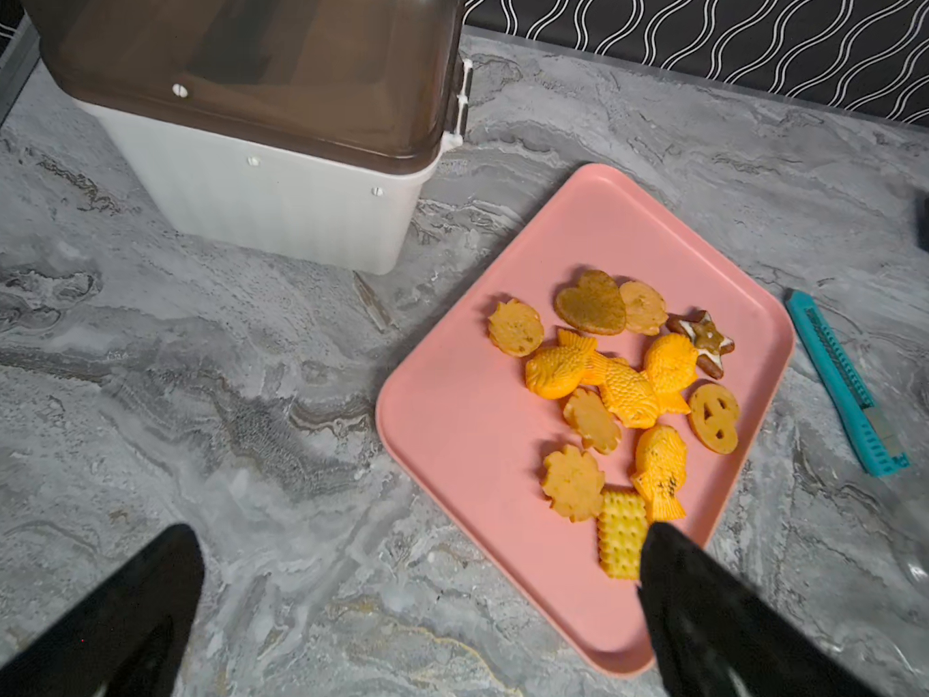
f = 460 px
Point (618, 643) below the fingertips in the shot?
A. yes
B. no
A
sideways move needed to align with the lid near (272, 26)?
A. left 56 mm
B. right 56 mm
A
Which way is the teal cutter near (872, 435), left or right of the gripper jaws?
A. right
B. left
A
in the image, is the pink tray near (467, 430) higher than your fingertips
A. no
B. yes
B
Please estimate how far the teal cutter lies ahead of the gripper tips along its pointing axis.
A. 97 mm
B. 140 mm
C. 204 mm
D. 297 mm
C
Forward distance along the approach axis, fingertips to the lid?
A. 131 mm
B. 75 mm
A
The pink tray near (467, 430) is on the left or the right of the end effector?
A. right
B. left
A
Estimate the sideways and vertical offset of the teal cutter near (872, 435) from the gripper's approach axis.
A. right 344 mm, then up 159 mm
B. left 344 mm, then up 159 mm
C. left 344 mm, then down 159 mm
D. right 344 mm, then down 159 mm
D
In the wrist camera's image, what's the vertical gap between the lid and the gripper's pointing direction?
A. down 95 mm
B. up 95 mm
B
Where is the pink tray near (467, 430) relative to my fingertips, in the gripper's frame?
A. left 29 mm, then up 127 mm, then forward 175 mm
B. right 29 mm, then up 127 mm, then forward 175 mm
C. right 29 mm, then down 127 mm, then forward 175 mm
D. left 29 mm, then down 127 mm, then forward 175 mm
C
